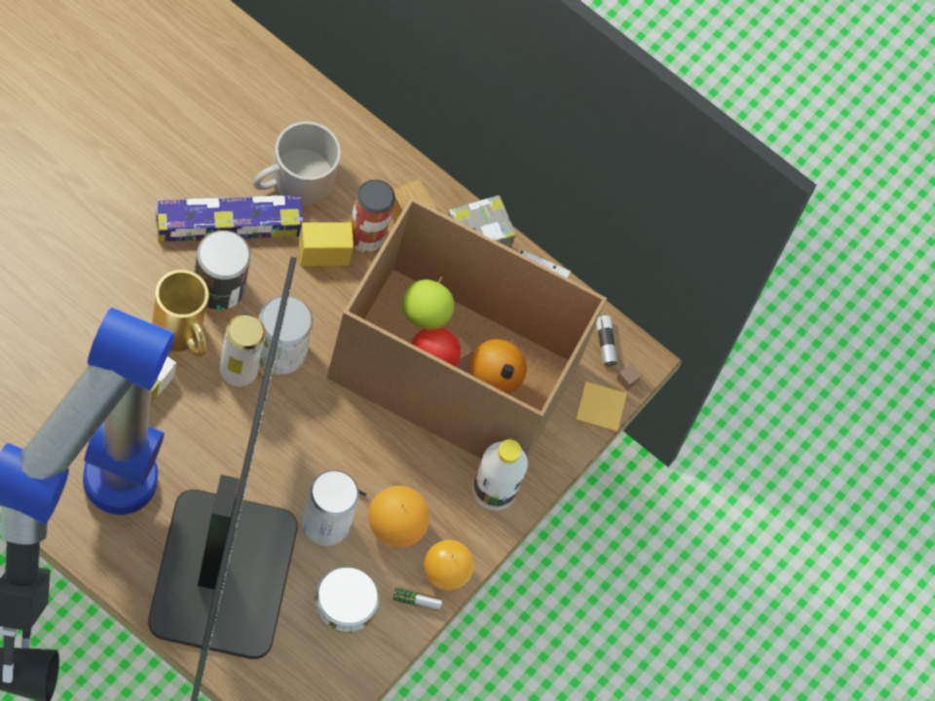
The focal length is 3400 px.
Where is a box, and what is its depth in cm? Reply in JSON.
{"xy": [325, 243], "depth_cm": 475.0}
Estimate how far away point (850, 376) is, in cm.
567.1
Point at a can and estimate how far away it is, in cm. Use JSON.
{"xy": [223, 268], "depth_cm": 465.6}
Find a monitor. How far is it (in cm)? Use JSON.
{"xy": [248, 561], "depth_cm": 459.4}
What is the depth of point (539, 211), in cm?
521.7
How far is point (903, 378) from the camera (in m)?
5.683
